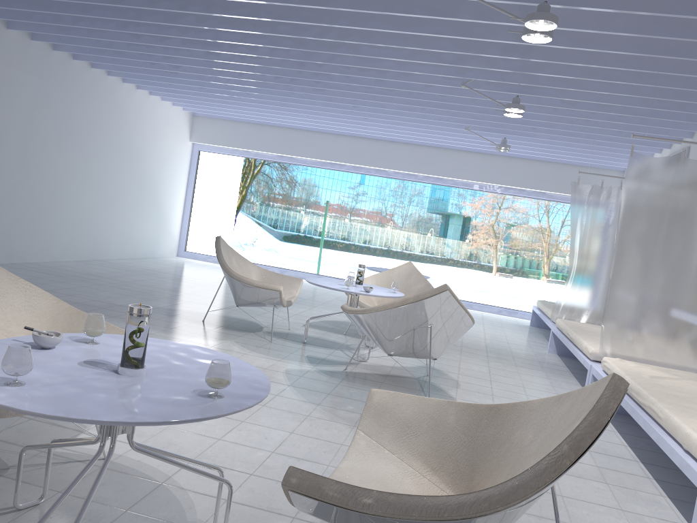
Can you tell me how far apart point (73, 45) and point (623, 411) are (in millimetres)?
6661

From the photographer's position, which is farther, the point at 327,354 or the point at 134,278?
the point at 134,278

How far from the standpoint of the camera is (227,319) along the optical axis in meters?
5.50

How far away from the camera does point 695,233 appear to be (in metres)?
4.25

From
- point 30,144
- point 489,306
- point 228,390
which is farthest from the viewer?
point 489,306

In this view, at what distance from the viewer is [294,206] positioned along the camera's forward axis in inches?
467

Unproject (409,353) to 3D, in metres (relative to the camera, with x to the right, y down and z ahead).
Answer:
(0.40, 0.61, 4.01)

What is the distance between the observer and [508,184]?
30.6 feet

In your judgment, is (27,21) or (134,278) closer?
(27,21)

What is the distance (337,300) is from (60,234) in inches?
142

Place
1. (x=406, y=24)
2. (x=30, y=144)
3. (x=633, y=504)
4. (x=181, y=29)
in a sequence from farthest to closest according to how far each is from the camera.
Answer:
1. (x=30, y=144)
2. (x=181, y=29)
3. (x=406, y=24)
4. (x=633, y=504)

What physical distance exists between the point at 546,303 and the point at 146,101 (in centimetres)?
641

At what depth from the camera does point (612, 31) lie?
3.73 m

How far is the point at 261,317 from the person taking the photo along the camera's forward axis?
232 inches

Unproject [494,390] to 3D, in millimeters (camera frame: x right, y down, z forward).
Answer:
(1066, 942, 4409)

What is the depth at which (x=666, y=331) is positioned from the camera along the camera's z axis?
4.27 m

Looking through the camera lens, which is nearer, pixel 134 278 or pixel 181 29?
pixel 181 29

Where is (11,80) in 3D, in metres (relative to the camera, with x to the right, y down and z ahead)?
(-3.56, -1.92, 6.38)

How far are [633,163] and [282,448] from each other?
10.5ft

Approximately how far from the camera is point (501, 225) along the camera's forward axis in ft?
36.3

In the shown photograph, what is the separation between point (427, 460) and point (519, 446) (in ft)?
1.02

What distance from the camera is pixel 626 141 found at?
22.9ft

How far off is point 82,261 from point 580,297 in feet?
20.2
